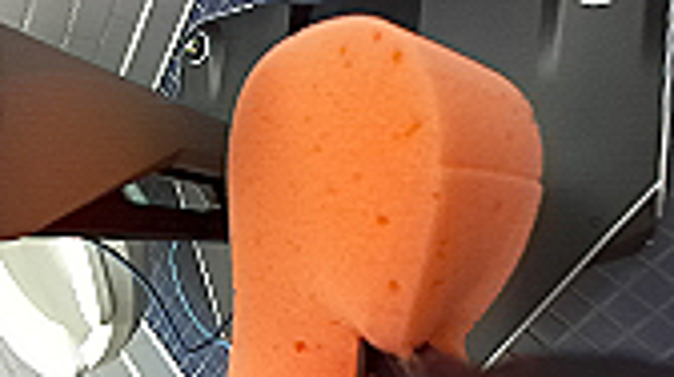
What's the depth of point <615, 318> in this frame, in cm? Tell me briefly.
From the viewpoint of this photo, point <615, 318> is 57.2 cm away.
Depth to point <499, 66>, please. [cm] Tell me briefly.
Point <499, 66> is at a depth of 37.5 cm.
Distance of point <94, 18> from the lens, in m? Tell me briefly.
Looking through the camera, point <94, 18> is about 0.875 m away.
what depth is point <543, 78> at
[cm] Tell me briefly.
Point <543, 78> appears at a camera distance of 35.5 cm.
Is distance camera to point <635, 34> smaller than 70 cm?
yes
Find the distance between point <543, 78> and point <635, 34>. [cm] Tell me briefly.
The straight-line distance between point <543, 78> and point <635, 34> is 7.9 cm.
